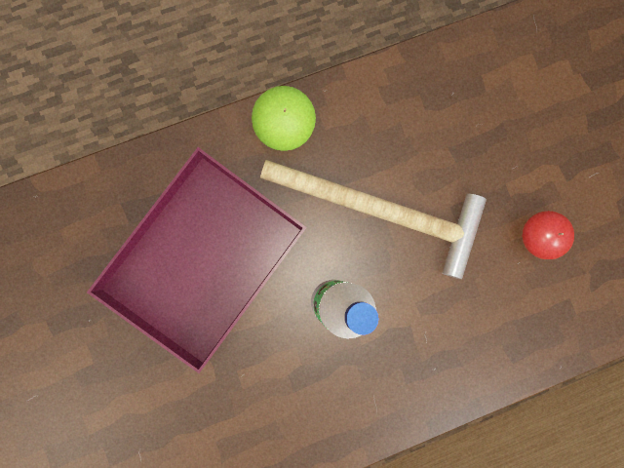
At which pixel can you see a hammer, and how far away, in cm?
(391,212), 79.0 cm

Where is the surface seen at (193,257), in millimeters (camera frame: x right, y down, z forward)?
(-152, 31, 789)

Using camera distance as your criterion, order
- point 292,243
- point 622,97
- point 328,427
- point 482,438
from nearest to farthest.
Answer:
point 292,243 < point 328,427 < point 622,97 < point 482,438

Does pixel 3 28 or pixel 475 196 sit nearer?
pixel 475 196

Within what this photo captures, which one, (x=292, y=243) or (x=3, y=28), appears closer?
(x=292, y=243)

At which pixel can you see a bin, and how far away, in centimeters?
[197, 260], 78.9 centimeters

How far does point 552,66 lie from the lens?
2.769 ft

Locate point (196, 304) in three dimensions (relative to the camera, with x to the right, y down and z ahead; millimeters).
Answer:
(-148, 90, 787)

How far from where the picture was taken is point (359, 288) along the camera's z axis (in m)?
0.661

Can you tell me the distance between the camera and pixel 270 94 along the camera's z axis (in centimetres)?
74.6

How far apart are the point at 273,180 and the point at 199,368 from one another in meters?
0.250

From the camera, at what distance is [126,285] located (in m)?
0.781

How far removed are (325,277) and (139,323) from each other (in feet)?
0.786

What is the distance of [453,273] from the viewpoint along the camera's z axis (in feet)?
2.601

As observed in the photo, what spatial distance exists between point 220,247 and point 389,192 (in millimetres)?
233

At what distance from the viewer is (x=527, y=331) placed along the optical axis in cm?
82.5

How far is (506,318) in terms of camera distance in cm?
82.3

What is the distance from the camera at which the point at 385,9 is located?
5.305 ft

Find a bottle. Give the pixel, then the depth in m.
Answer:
(344,308), 0.604 m

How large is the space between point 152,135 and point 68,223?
155 mm
